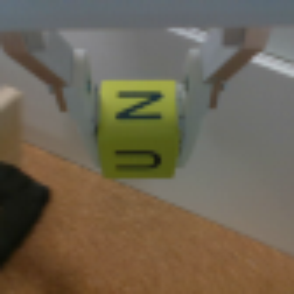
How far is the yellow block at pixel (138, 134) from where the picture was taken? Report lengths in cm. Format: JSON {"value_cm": 17.4}
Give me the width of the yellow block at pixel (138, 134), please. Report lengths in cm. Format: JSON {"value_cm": 3.6}
